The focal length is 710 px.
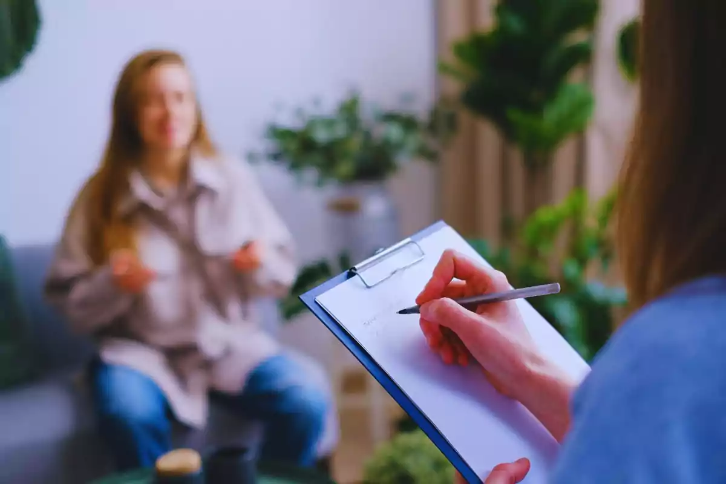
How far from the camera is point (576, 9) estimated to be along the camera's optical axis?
1.85 metres

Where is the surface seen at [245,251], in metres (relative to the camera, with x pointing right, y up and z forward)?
(-0.27, -0.02, 1.63)

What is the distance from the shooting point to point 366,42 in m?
2.38

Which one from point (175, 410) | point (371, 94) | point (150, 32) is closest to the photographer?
point (175, 410)

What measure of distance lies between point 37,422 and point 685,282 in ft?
4.63

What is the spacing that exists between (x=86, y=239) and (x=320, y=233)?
0.92m

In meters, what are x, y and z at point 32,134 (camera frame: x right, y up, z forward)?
(-0.85, 0.28, 1.81)

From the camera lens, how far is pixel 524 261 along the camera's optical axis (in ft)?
6.55

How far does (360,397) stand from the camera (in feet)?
7.66

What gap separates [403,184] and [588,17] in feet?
3.00

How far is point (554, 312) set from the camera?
166cm

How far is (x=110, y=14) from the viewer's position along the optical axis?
1.89m

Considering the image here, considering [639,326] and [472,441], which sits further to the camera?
[472,441]

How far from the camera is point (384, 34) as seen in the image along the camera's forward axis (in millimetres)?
2414

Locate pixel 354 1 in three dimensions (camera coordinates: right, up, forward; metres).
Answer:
(-0.03, 0.80, 2.35)

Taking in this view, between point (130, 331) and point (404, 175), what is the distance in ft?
4.05

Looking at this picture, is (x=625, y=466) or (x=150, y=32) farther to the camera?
(x=150, y=32)

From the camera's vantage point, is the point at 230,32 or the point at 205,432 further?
the point at 230,32

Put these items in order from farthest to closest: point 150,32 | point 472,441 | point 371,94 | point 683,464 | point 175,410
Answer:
point 371,94, point 150,32, point 175,410, point 472,441, point 683,464

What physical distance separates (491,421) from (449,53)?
6.47 feet

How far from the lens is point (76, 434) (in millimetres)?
1447

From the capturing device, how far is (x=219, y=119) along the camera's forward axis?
2.15 metres

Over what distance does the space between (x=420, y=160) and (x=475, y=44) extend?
628 millimetres
